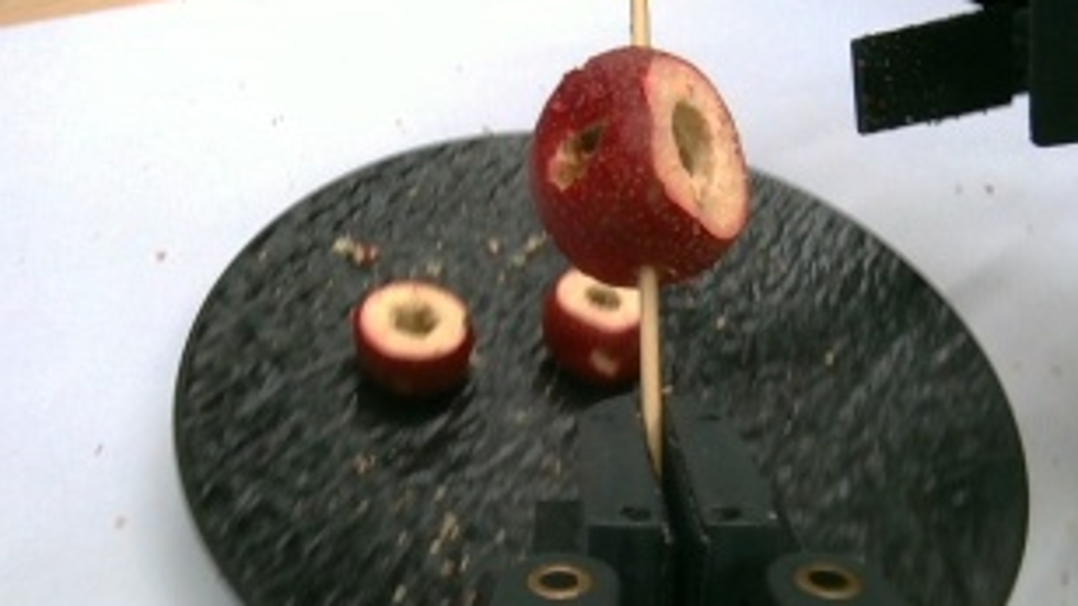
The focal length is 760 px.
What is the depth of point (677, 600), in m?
0.083
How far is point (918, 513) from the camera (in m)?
0.180
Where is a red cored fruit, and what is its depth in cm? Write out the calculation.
Position in the image: (638, 183)
Opposite edges: (607, 52), (664, 283)
Span in the image = √((664 − 607)² + (283 − 52)²) = 238 px
Actual span ≈ 2.6 cm
Depth = focal length × actual span ÷ span in the image = 760 × 2.6 ÷ 238 = 8.3 cm
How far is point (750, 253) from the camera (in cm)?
24.3
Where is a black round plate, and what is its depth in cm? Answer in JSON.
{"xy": [365, 495], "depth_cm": 16.9}
